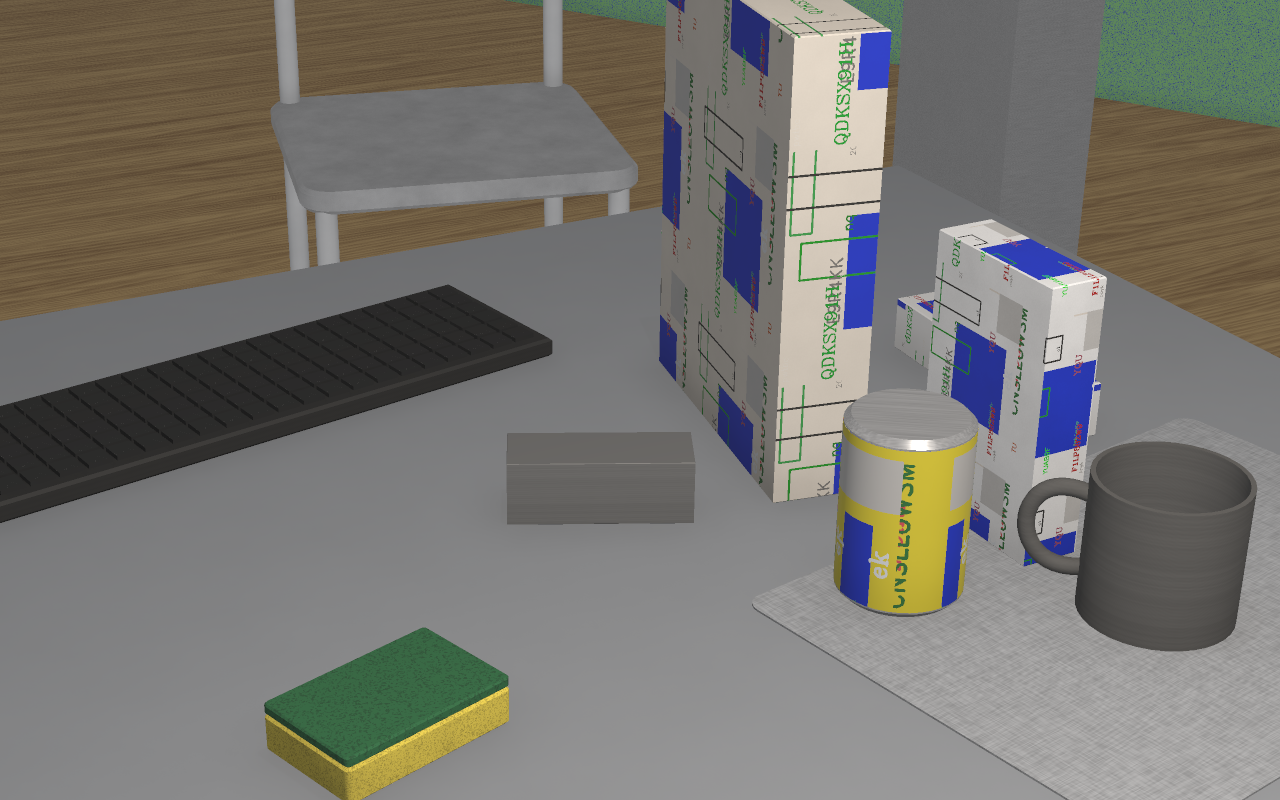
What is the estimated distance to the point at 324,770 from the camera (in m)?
1.00

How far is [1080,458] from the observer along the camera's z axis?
1.20m

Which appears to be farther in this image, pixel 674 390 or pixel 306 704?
pixel 674 390

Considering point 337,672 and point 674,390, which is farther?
point 674,390

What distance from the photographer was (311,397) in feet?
4.50

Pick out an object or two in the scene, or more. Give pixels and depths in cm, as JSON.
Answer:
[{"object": "keyboard", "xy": [248, 394], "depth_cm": 137.5}, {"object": "mug", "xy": [1154, 552], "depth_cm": 110.9}]

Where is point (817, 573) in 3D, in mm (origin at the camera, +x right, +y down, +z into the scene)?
(103, 100, 1203)

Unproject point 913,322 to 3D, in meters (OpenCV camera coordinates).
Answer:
(0.194, -0.055, 1.473)

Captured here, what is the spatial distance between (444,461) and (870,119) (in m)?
0.35

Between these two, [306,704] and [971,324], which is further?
[971,324]

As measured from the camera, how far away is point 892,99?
4546 millimetres

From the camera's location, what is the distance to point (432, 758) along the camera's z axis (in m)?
1.03

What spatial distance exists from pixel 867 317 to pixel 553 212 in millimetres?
1878

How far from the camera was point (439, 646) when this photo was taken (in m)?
1.08

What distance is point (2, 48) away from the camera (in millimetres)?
4811

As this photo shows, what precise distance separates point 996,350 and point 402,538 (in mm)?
365

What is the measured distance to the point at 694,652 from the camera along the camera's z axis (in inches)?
44.35

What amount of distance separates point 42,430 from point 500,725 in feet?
1.43
